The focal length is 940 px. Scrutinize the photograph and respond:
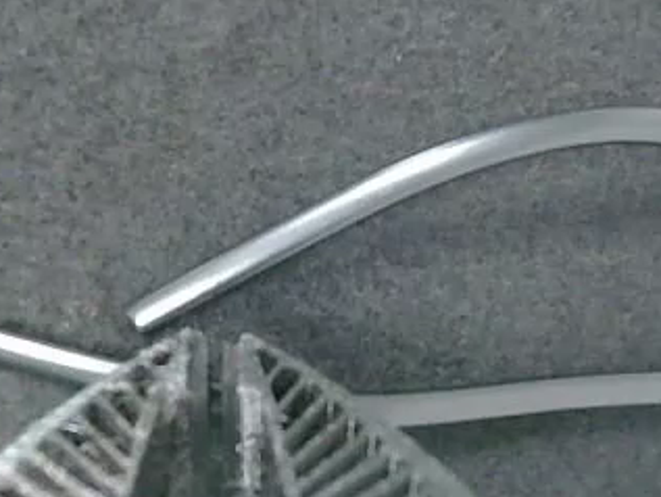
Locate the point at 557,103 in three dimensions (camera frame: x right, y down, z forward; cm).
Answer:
(3.6, -2.3, 15.4)

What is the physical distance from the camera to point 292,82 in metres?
0.148

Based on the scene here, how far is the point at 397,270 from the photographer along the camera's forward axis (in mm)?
151

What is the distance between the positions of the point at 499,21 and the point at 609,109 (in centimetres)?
2.2

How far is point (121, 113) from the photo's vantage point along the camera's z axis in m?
0.144

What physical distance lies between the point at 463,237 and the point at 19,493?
82mm

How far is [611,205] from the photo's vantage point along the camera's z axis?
0.156m

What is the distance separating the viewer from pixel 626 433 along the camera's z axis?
0.157 m

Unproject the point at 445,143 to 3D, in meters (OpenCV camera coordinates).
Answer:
(0.018, -0.017, 0.151)

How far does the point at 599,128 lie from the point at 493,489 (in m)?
0.060

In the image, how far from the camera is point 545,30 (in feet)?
0.505

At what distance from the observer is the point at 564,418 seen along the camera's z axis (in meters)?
0.155

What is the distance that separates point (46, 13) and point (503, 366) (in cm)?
9.0

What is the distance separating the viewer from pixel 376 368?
0.494 ft

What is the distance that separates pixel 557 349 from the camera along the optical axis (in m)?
0.154

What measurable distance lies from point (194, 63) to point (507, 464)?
8.1 centimetres

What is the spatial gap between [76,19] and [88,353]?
0.051 m

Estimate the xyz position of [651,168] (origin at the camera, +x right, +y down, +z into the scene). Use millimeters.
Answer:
(52, -13, 157)
